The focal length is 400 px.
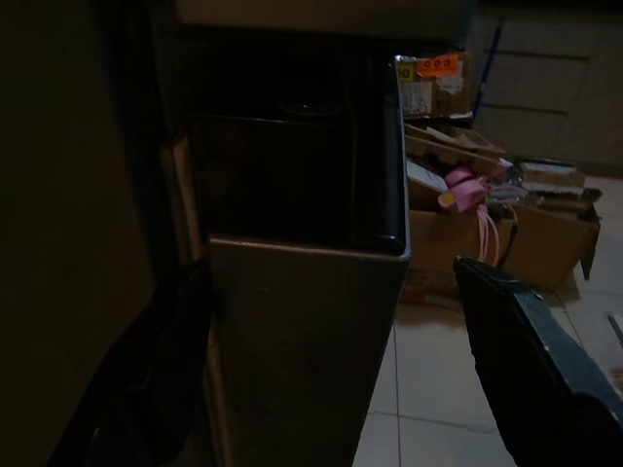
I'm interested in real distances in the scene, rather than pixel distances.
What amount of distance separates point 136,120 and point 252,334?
0.195 ft

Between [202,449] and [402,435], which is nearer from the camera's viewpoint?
[202,449]

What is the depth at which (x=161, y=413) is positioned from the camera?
2.70 inches

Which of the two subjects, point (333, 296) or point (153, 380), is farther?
point (333, 296)

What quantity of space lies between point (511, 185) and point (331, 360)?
114.3cm

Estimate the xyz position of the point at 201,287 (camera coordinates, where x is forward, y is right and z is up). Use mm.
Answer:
(90, -26, -13)

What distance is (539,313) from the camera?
75mm

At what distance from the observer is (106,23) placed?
0.07 meters

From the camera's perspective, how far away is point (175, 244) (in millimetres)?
98

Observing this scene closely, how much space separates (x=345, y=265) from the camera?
0.09 metres

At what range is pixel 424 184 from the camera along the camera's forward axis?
100.0cm

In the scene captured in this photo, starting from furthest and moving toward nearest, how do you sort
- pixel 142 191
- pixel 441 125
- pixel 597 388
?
1. pixel 441 125
2. pixel 142 191
3. pixel 597 388

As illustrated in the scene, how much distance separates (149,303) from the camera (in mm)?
81

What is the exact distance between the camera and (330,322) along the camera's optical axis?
3.96 inches

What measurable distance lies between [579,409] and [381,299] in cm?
4.6

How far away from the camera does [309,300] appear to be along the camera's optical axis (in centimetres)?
9.6

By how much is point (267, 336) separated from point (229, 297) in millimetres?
15

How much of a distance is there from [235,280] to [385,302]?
38 millimetres

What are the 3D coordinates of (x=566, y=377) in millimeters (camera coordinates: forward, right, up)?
(63, 41, -24)

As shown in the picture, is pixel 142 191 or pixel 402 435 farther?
pixel 402 435

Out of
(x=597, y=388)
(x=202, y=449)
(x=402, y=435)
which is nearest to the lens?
(x=597, y=388)

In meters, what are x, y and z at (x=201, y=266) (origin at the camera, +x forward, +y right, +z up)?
(0.093, -0.027, -0.008)

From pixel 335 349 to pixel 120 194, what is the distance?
6.7cm
